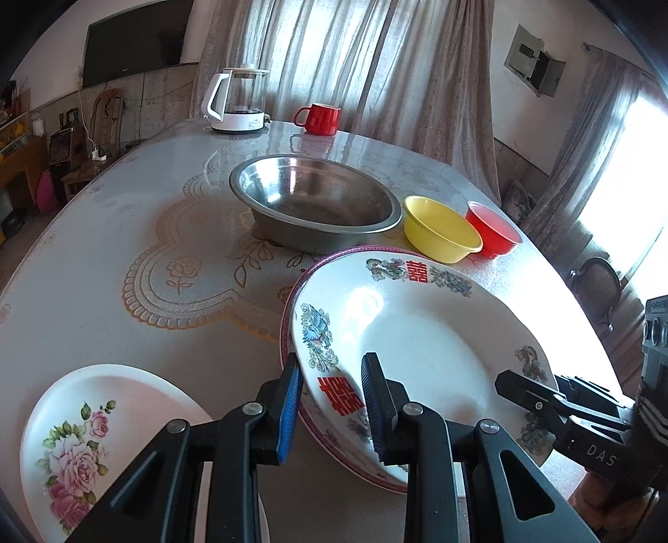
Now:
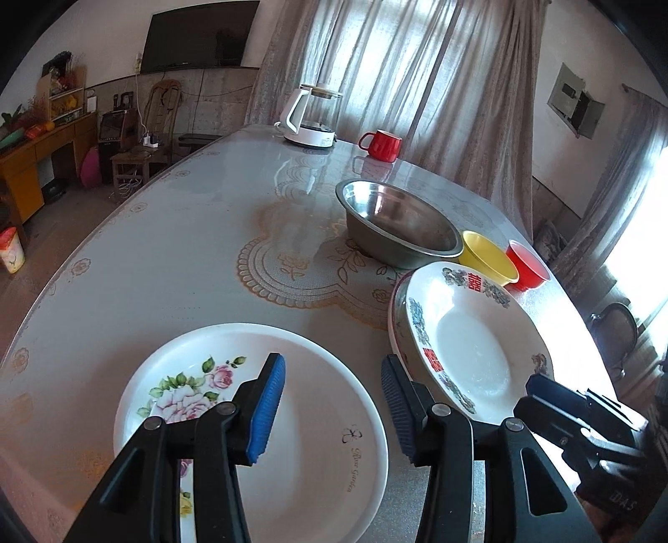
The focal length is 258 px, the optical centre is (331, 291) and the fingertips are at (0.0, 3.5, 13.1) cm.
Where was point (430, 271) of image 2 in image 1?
[345, 266]
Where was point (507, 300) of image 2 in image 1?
[467, 286]
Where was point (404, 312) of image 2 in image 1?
[292, 326]
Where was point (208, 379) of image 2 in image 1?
[88, 426]
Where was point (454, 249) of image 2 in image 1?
[389, 218]
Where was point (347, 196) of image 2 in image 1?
[247, 180]
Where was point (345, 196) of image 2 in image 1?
[243, 181]
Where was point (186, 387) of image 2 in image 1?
[72, 436]
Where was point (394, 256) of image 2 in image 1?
[308, 242]
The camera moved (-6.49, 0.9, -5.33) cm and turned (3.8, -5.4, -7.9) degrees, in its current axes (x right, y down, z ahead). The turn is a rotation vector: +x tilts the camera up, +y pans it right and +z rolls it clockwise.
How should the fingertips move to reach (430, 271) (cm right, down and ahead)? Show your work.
Same point in image 1: (345, 266)
Lens distortion: too large to triangulate
Depth by eye ~ 24.1 cm
Right of the camera ~ 9.8 cm
Down from the camera ~ -2.0 cm
Offset = (right, down, depth) - fingertips = (9.8, -2.0, 24.1) - (0.0, 3.5, 13.1) = (9.8, -5.5, 11.0) cm
Between the fingers? no
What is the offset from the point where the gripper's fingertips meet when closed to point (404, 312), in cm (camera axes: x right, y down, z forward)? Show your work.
Same point in image 1: (292, 326)
Lens distortion: small
Corrected for the turn = (292, 326) rotated by (-3.8, 5.4, 7.9) degrees = (311, 339)
Disparity in x = 311 - 404 = -93 px
Pixels from centre = 311 - 331 = -20 px
Depth = (focal length * move right - pixels from centre * move ahead) / disparity = (258 * (-6.49) - (-20) * (-5.33)) / (-93) = (-1674.42 - 106.6) / (-93) = -1781.02 / (-93) = 19.2 cm
Right of the camera = (x - centre x) * depth / focal length = (404 - 331) * 19.2 / 258 = 5.4 cm
Down from the camera = (y - centre y) * depth / focal length = (312 - 291) * 19.2 / 258 = 1.6 cm
Offset = (right, down, depth) - fingertips = (5.4, 1.6, 19.2) - (0.0, 3.5, 13.1) = (5.4, -1.9, 6.1) cm
Between the fingers? no
